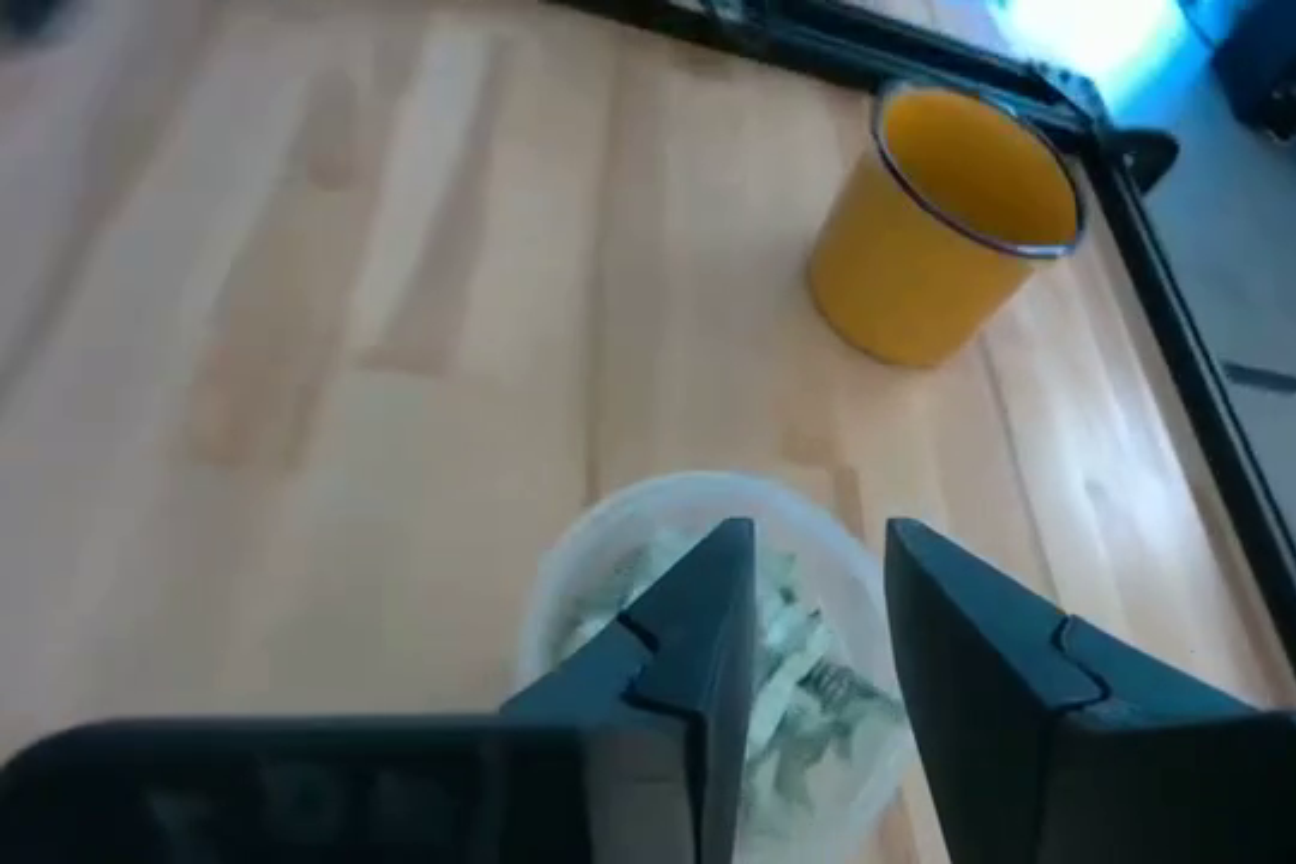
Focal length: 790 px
**Is the breadth of the cup near (942, 159) smaller than 5 centimetres?**
nope

**What size is the cup near (942, 159) along its longest edge? A rough figure will do. Write numbers in words.**
thirteen centimetres

